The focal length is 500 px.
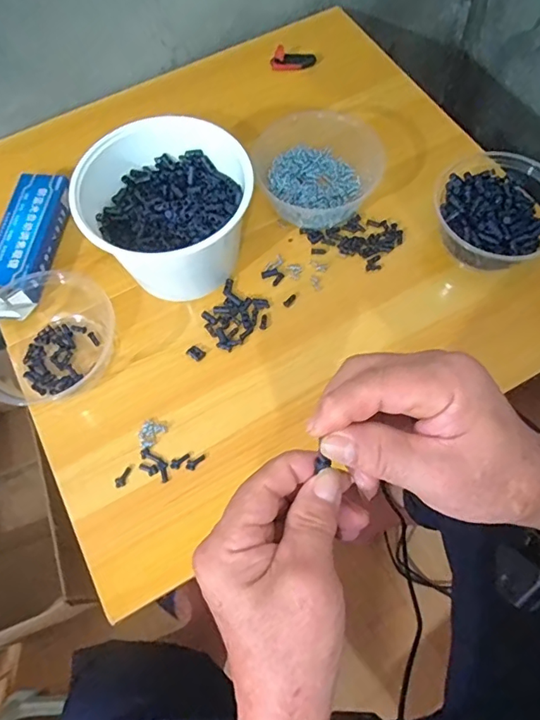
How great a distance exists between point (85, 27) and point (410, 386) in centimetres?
60.5

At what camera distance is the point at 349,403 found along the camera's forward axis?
23.8 cm

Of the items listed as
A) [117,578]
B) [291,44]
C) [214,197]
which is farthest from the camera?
[291,44]

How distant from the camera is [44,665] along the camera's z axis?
0.88m

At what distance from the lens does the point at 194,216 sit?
48.0 cm

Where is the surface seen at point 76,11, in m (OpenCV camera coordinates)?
(-0.221, -0.396, 0.572)

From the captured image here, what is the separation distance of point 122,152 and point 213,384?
0.831ft

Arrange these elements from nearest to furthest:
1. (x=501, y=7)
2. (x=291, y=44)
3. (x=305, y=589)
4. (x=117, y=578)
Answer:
(x=305, y=589) < (x=117, y=578) < (x=291, y=44) < (x=501, y=7)

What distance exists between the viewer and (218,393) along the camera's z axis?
0.50m

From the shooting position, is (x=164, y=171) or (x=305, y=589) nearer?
(x=305, y=589)

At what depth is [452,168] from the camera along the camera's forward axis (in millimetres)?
525

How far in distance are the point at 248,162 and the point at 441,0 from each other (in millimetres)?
591

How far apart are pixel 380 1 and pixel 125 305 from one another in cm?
60.9

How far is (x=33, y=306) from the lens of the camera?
1.767 feet

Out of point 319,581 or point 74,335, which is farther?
point 74,335

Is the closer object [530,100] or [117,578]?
[117,578]

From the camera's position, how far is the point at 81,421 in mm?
493

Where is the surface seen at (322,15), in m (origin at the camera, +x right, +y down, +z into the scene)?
(0.072, -0.469, 0.685)

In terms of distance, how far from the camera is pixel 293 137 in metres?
0.58

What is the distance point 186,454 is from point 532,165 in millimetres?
449

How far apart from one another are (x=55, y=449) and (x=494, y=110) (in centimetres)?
89.4

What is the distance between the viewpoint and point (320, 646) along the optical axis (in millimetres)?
219

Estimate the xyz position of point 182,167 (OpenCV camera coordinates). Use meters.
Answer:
(-0.091, -0.200, 0.521)
